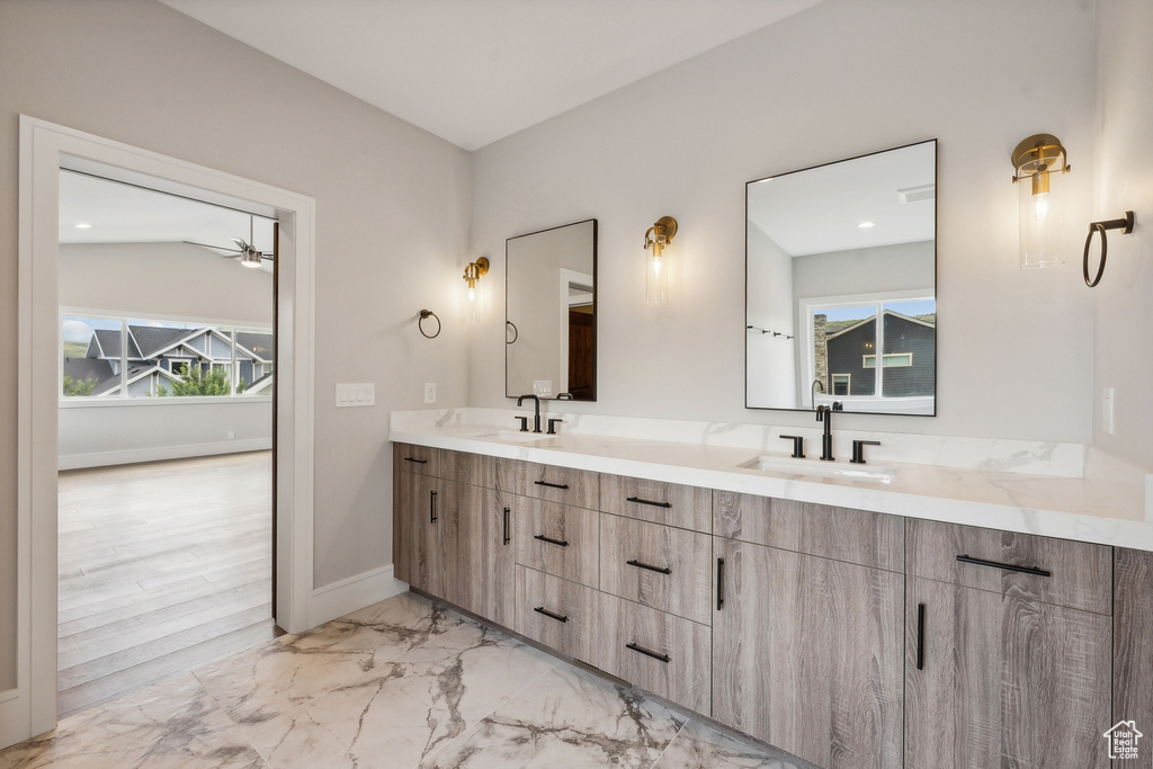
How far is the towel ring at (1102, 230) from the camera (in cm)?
131.2
